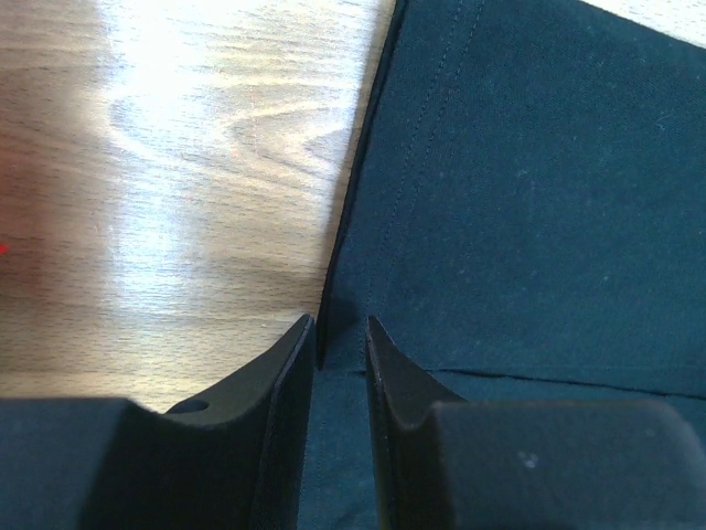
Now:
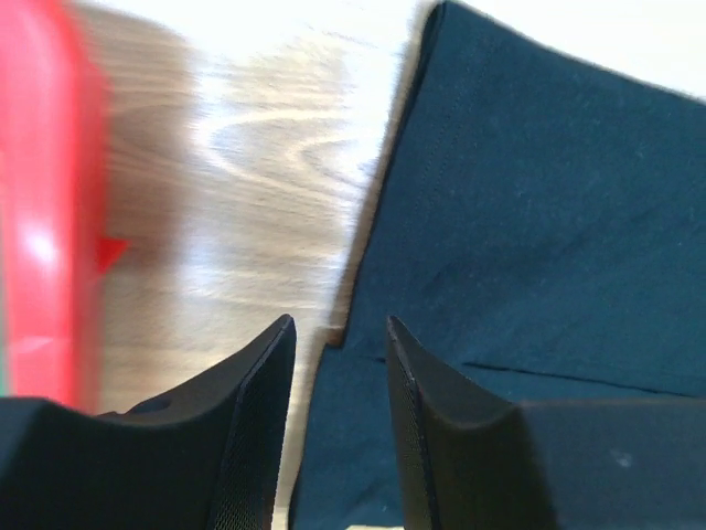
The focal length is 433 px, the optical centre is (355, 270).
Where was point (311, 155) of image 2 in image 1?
[244, 132]
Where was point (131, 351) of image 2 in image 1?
[38, 376]
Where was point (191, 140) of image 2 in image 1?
[85, 115]
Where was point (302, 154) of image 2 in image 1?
[232, 131]
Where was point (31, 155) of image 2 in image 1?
out of view
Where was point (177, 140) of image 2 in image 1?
[62, 114]
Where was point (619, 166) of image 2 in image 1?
[635, 141]
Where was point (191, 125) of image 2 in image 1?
[83, 94]
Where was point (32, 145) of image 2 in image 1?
out of view
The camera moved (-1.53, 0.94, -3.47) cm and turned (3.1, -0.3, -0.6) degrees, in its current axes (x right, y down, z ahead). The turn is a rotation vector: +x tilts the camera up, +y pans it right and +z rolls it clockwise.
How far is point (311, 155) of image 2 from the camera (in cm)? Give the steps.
In image 1: (244, 132)
Lens distortion: small
With the camera's turn undone = (244, 132) rotated by (-3.1, 0.3, 0.6) degrees = (249, 156)
Shift in x = 249 - 311 = -62 px
Pixels from centre = 249 - 355 = -106 px
Depth = (focal length × move right - pixels from centre × move ahead) / shift = (433 × (-1.53) - (-106) × (-3.47)) / (-62) = (-662.49 - 367.82) / (-62) = -1030.31 / (-62) = 16.6 cm
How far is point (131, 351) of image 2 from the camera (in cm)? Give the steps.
In image 1: (38, 376)
Lens distortion: small
With the camera's turn undone = (38, 376) rotated by (-3.1, 0.3, 0.6) degrees = (36, 397)
Shift in x = 36 - 131 = -95 px
Pixels from centre = 36 - 355 = -319 px
Depth = (focal length × move right - pixels from centre × move ahead) / shift = (433 × (-1.53) - (-319) × (-3.47)) / (-95) = (-662.49 - 1106.93) / (-95) = -1769.42 / (-95) = 18.6 cm
